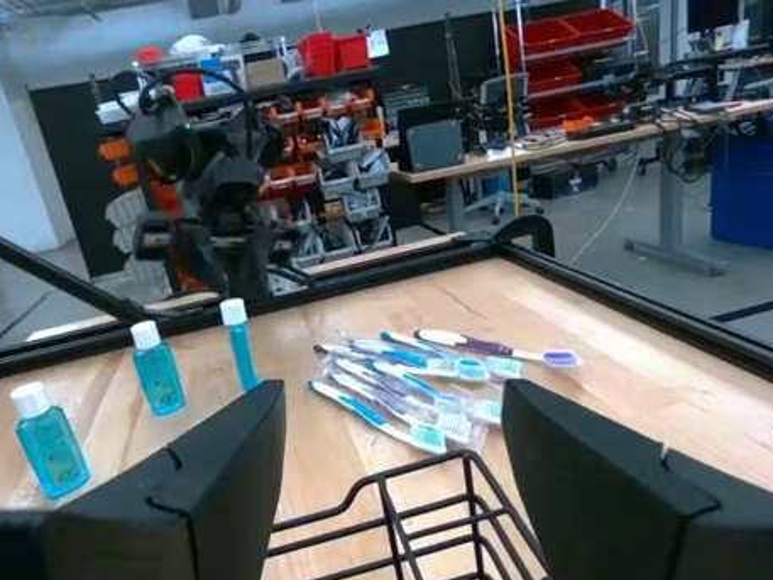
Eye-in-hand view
Question: If the camera rolled a full turn around its lens axis, which side of the image would the white cap @ 27,394 be on, left or right?
Answer: left

Question: Which of the gripper's sides, right or left, faces the white cap @ 27,394 from the wrist camera's view?
Answer: left

